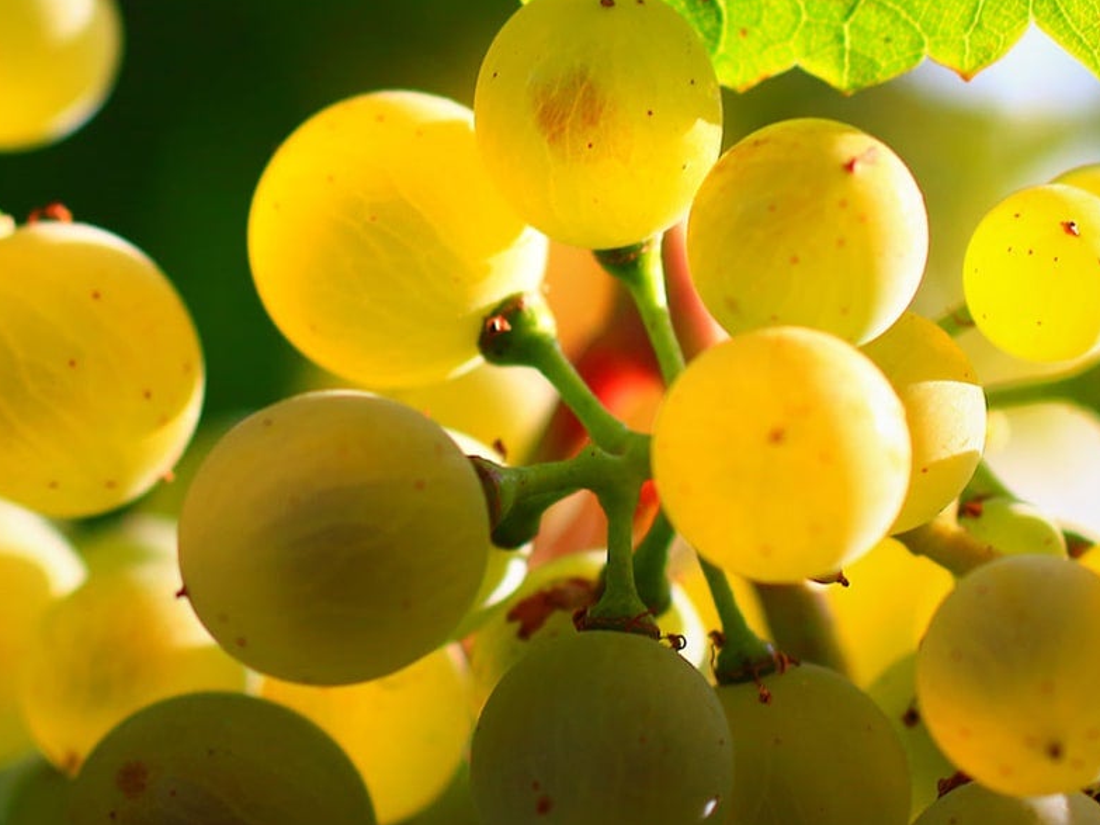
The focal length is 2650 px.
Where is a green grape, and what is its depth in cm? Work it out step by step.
Pixel: (335, 538)
Endpoints: (186, 576), (485, 501)
Size in pixels = √((485 - 186)² + (576 - 501)²) = 308 px
True size ≈ 1.5 cm
Depth = focal length × true size / size in pixels = 2650 × 1.5 / 308 = 12.9 cm
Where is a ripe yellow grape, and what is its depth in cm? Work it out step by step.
Pixel: (385, 239)
Endpoints: (350, 99), (420, 382)
Size in pixels = √((420 - 350)² + (382 - 99)²) = 292 px
True size ≈ 1.6 cm
Depth = focal length × true size / size in pixels = 2650 × 1.6 / 292 = 14.5 cm
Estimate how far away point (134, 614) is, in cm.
15.0
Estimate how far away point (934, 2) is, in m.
0.158
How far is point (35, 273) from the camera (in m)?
0.144
